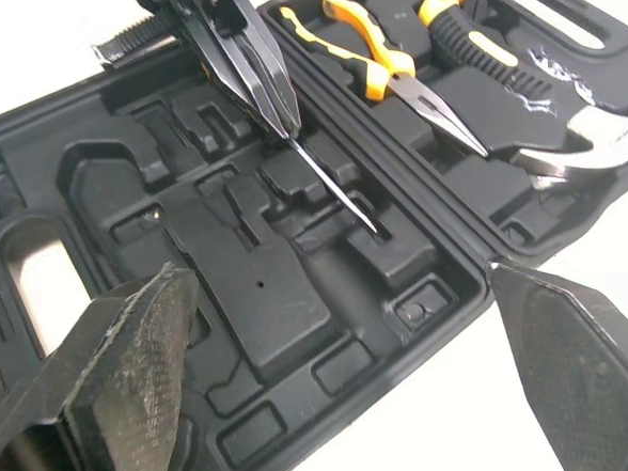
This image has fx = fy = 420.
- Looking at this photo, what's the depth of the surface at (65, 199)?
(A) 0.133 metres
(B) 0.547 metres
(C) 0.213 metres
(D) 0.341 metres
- C
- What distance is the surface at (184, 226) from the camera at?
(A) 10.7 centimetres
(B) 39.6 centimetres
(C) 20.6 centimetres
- C
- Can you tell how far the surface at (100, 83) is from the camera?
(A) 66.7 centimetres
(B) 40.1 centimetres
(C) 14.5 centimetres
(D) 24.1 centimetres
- D
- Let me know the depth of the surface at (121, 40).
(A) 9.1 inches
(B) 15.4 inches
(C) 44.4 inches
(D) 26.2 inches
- A
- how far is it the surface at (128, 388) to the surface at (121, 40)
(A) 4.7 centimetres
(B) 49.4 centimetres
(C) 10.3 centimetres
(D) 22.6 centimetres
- D
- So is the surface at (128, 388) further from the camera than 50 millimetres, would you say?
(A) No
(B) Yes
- B
